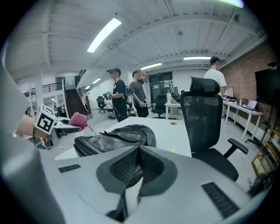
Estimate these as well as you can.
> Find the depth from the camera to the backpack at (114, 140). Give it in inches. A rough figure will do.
Somewhere near 9 inches.
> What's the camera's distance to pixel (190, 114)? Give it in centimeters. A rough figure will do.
45 centimeters.
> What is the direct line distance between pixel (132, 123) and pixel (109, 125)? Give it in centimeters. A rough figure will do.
approx 232 centimeters
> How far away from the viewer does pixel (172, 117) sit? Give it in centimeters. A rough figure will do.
Somewhere near 249 centimeters.
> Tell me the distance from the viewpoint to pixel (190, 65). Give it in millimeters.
That's 2804 millimeters.
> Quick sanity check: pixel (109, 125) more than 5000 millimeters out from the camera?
no
